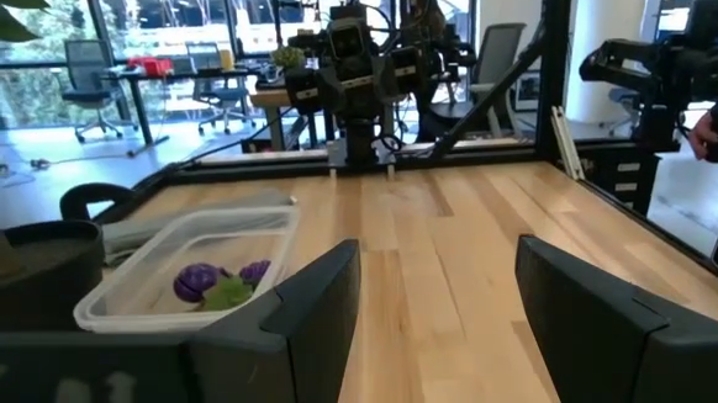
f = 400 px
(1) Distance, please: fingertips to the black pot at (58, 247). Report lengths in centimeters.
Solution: About 38.7 centimeters.
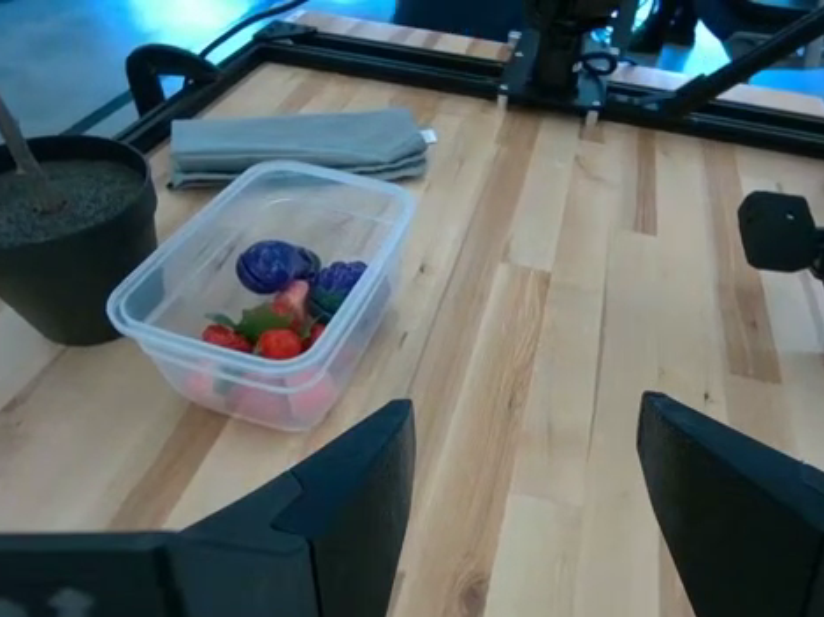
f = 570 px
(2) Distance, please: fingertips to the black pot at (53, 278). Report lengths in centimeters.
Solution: About 33.3 centimeters.
